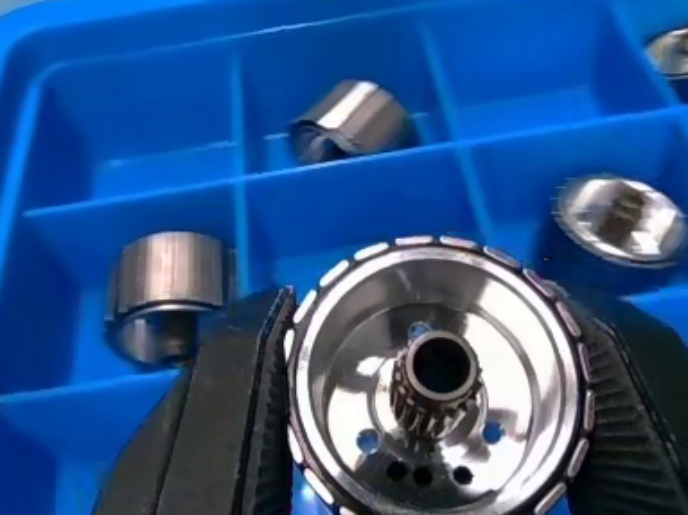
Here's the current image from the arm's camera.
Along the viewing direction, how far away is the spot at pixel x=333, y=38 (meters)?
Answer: 0.18 m
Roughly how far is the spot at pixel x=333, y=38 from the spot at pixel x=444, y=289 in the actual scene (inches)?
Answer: 4 in
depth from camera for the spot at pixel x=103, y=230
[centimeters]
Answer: 16 cm
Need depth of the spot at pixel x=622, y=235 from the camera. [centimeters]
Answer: 16 cm
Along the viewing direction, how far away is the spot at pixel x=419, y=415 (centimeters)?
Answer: 8 cm
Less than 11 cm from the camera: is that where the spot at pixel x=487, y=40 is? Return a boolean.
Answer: False
